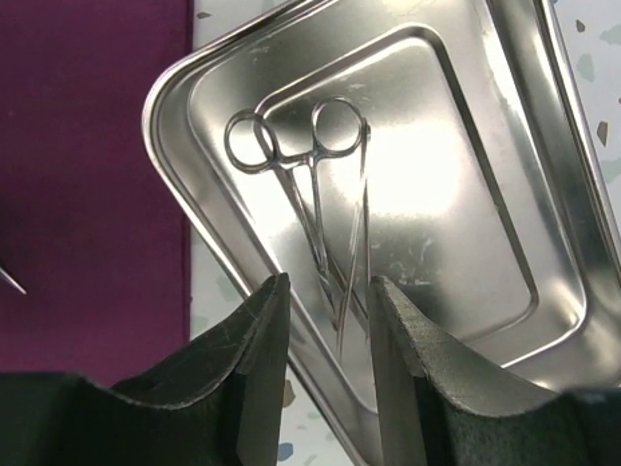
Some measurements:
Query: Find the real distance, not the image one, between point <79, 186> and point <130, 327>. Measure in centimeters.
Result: 7.9 centimetres.
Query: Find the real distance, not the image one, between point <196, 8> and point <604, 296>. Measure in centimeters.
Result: 24.8 centimetres.
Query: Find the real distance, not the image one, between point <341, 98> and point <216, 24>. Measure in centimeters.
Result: 6.2 centimetres.
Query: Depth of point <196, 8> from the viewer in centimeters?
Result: 22.0 centimetres.
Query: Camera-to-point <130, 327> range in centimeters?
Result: 28.1 centimetres.
